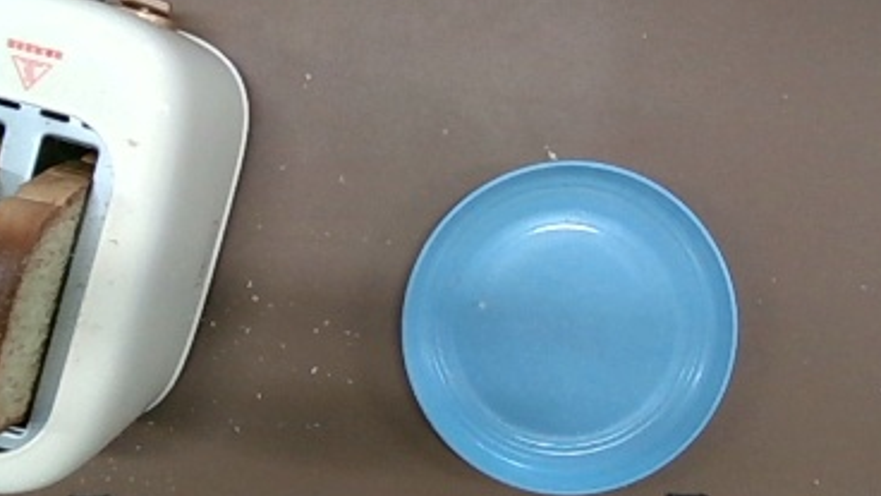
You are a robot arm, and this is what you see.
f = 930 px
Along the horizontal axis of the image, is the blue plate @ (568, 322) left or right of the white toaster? Right.
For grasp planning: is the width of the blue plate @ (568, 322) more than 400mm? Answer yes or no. No.
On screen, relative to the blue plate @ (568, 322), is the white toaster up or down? Up.
